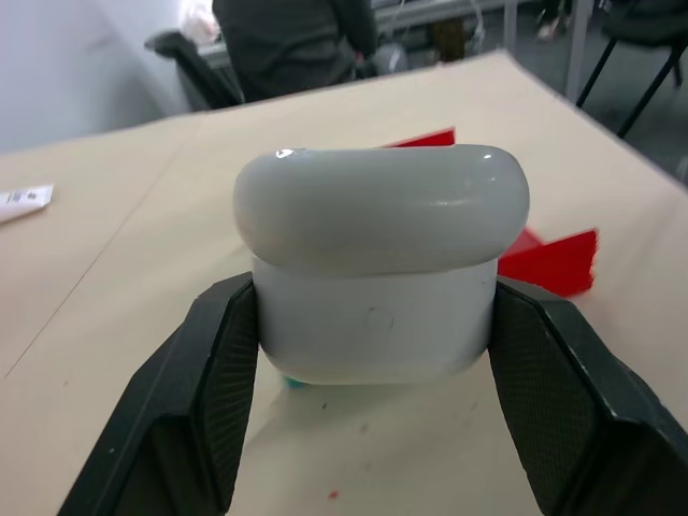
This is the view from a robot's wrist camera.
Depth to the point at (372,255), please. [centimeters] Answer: 7.6 cm
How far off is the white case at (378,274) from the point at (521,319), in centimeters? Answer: 2.9 cm
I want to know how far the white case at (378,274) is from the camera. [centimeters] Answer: 8.0 cm
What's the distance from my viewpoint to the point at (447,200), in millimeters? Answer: 72 mm
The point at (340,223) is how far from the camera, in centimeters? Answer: 7.4 cm
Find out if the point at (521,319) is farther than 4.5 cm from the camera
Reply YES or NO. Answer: YES
